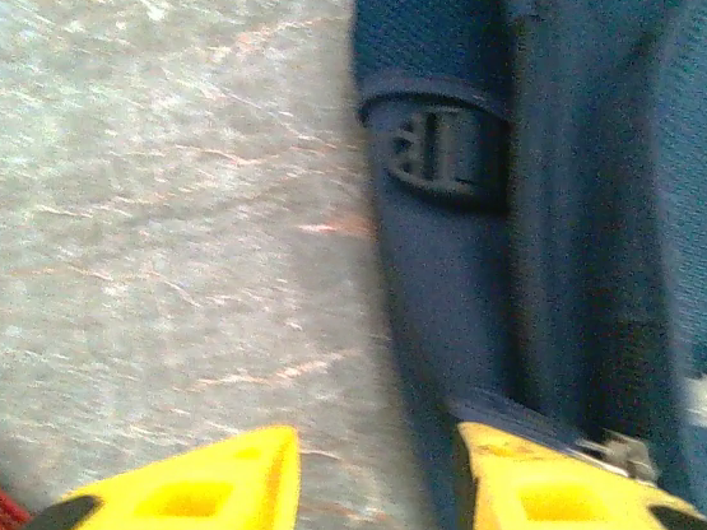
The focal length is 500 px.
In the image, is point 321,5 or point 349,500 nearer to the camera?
point 349,500

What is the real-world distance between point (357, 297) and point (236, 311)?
4.4cm

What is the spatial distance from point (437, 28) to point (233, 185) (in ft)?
0.30

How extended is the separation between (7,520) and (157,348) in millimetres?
67

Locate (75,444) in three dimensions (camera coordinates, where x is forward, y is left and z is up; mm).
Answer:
(165, 91, -59)

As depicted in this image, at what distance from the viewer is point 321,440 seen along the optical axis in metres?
0.17

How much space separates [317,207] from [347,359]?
59 millimetres

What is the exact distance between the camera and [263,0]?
0.706 ft

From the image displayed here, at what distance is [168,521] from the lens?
0.206 feet

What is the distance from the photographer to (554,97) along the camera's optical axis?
132mm

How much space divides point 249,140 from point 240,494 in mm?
154

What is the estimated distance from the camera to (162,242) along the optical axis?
184 mm

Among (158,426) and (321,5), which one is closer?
(158,426)

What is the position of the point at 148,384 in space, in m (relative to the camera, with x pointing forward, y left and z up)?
(0.171, 0.070, -0.041)

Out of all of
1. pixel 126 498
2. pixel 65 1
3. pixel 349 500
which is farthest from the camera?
pixel 65 1

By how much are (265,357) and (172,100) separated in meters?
0.11

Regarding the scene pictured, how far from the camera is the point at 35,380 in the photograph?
169 mm

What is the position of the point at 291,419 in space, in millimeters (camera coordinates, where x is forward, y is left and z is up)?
(173, 21, -53)

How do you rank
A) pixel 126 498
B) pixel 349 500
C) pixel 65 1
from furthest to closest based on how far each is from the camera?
pixel 65 1, pixel 349 500, pixel 126 498

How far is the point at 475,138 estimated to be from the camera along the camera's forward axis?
0.488ft

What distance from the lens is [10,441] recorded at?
0.16 metres

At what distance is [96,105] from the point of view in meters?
0.20

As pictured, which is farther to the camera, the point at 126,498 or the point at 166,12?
the point at 166,12
